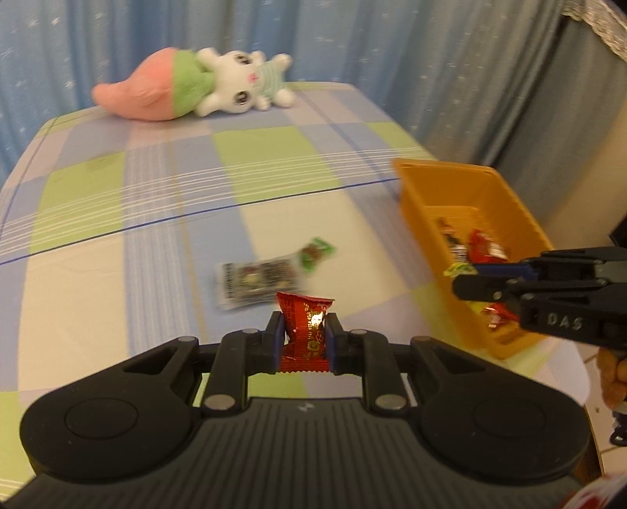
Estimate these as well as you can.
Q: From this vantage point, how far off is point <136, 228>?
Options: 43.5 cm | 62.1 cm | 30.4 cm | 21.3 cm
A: 30.4 cm
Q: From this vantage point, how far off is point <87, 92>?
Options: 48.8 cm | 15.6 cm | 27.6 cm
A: 48.8 cm
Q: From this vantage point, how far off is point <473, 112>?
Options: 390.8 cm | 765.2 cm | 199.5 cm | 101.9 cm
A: 101.9 cm
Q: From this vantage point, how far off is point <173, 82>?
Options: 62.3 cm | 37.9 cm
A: 37.9 cm
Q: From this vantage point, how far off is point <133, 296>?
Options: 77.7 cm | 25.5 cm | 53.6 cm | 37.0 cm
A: 25.5 cm
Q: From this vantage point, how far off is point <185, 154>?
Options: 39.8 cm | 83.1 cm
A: 39.8 cm
